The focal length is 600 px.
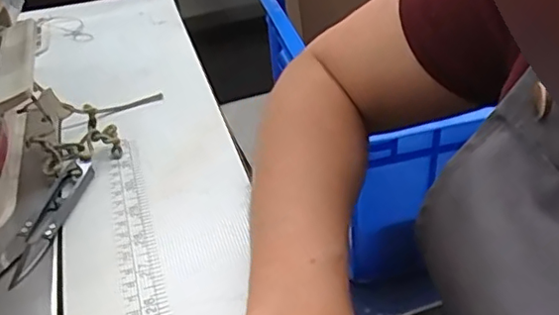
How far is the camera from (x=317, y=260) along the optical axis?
277mm

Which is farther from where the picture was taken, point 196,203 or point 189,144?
point 189,144

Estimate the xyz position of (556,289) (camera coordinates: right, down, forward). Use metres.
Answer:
(0.096, 0.046, 0.210)

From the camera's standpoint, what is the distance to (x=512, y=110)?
24.6 centimetres

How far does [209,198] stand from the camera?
14.80 inches

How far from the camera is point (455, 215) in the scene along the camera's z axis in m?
0.255

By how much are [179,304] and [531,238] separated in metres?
0.176

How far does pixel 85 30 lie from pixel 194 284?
35.9 cm

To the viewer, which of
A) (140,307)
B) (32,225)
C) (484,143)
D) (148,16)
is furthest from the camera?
(148,16)

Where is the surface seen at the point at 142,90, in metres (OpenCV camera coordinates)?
(-0.112, -0.055, 0.486)

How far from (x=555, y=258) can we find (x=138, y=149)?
290 millimetres

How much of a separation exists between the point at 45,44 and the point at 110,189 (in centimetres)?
23.5

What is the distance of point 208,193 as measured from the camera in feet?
1.237

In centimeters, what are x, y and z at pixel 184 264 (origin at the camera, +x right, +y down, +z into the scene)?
(-5.3, 6.0, 33.4)

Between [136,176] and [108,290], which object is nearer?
[108,290]

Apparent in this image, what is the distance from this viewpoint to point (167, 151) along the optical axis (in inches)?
16.54

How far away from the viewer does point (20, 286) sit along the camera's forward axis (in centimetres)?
32.5

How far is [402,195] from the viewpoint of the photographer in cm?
57.2

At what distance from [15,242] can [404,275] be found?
417 millimetres

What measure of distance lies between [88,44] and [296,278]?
1.263 feet

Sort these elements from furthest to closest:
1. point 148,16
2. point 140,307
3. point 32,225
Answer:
1. point 148,16
2. point 32,225
3. point 140,307

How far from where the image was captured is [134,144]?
42.9 cm

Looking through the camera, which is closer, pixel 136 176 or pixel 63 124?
pixel 136 176
